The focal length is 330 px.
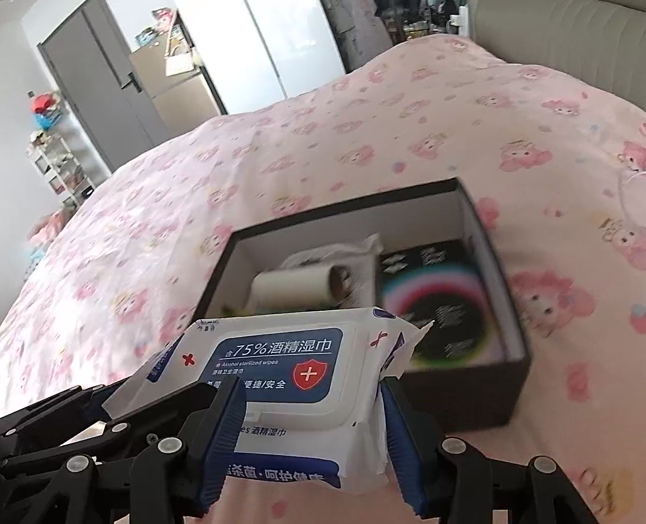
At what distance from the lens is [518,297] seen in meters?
0.278

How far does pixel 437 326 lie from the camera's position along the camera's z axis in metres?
0.283

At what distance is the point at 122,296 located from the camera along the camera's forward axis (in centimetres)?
55.3

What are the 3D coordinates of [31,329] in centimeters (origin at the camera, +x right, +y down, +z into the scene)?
(-77.9, 15.4, 59.3)

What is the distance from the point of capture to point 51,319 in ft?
1.907

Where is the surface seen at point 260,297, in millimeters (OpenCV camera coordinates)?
(-74, 42, 377)

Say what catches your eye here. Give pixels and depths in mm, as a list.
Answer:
- open black cardboard box (514,376): 178 mm
- blue label (292,376): 130 mm

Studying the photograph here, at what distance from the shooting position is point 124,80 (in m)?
2.042

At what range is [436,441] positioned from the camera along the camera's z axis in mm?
77

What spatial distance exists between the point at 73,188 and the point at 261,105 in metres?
1.733

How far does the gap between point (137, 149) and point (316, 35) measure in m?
1.957

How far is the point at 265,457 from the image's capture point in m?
0.108

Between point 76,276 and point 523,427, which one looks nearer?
point 523,427

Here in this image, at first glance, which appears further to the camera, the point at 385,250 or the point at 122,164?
the point at 122,164

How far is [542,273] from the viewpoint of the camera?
10.76 inches

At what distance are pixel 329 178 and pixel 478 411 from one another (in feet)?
1.682

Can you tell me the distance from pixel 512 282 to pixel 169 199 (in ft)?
2.814

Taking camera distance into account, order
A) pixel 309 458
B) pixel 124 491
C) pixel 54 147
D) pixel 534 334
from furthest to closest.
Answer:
pixel 54 147 > pixel 534 334 > pixel 309 458 > pixel 124 491
